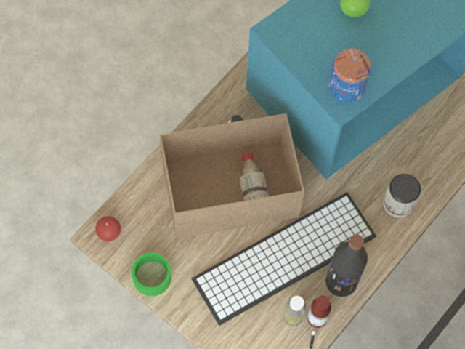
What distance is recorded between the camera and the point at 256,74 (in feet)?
8.910

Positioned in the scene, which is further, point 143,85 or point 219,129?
point 143,85

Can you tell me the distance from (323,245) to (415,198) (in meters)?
0.243

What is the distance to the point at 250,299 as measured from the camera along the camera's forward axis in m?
2.630

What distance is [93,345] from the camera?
3377 millimetres

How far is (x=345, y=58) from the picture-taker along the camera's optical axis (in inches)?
95.04

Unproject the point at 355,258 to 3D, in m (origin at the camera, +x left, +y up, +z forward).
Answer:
(-0.266, -0.181, 2.446)

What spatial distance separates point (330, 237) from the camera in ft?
8.825

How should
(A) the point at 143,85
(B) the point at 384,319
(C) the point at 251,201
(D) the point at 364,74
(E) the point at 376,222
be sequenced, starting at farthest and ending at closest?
1. (A) the point at 143,85
2. (B) the point at 384,319
3. (E) the point at 376,222
4. (C) the point at 251,201
5. (D) the point at 364,74

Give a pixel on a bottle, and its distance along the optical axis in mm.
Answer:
(294, 311), 2531 mm

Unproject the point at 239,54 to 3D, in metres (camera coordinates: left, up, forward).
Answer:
(-0.023, 0.396, 3.747)

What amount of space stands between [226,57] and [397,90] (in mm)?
1013

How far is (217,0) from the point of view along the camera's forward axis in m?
3.823

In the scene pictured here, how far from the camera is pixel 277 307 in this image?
2.641 metres

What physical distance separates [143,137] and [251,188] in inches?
39.88

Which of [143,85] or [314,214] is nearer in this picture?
[314,214]

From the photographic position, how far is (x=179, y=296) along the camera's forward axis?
8.685 feet

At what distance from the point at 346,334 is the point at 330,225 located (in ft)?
2.611
